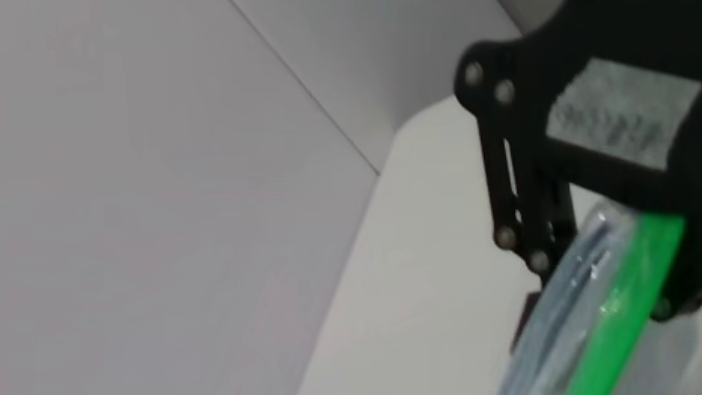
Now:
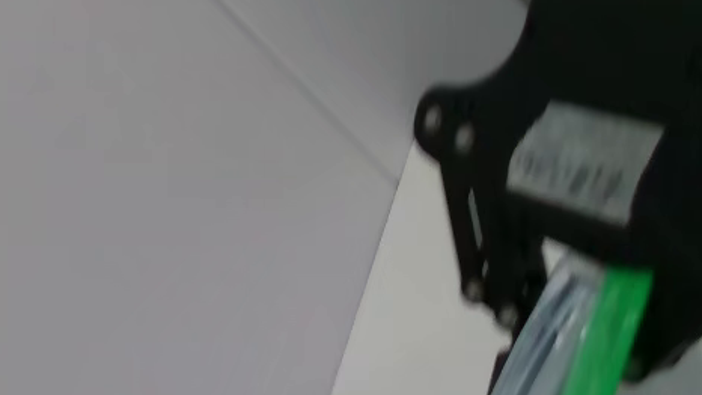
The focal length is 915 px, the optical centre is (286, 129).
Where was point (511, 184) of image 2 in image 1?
[550, 134]
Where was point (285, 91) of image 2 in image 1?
[275, 80]
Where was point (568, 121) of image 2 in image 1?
[609, 75]
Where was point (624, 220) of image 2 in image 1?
[661, 166]
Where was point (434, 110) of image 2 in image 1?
[474, 66]
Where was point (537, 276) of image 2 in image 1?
[566, 227]
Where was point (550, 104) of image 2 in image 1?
[591, 60]
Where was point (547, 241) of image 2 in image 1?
[578, 194]
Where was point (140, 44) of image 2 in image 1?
[138, 23]
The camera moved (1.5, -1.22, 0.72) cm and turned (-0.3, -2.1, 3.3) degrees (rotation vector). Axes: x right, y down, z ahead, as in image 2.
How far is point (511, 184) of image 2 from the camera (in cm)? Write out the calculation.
In image 1: (550, 134)
Lens distortion: small
With the camera's turn undone = (550, 134) rotated by (0.3, 2.1, -3.3) degrees = (586, 113)
Parallax in x = 586 - 511 = 75 px
Pixels from centre = 586 - 286 = 300 px
Depth = (focal length * move right - pixels from centre * move ahead) / parallax = (915 * 1.5 - 300 * 0.72) / 75 = (1372.5 - 216) / 75 = 1156.5 / 75 = 15.4 cm
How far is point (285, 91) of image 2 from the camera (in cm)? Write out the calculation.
In image 1: (275, 80)
Lens distortion: small
With the camera's turn undone = (275, 80) rotated by (0.3, 2.1, -3.3) degrees = (306, 75)
Parallax in x = 306 - 285 = 21 px
Pixels from centre = 306 - 286 = 20 px
Depth = (focal length * move right - pixels from centre * move ahead) / parallax = (915 * 1.5 - 20 * 0.72) / 21 = (1372.5 - 14.4) / 21 = 1358.1 / 21 = 64.7 cm
